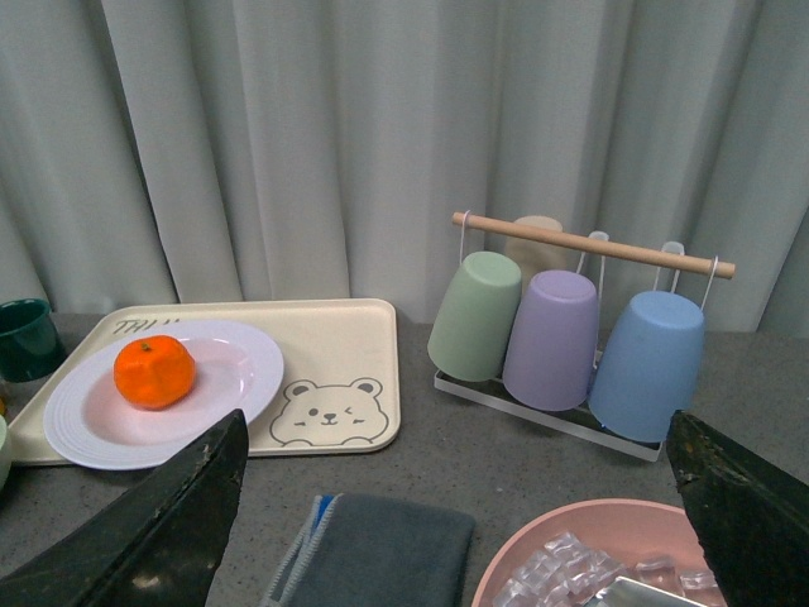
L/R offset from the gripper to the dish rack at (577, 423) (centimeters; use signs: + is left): -15.5
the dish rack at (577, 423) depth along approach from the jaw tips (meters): 0.285
